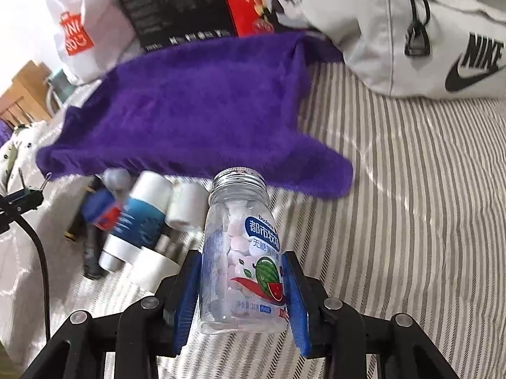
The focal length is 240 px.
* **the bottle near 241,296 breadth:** 3.5 centimetres.
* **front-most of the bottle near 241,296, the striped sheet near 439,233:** The bottle.
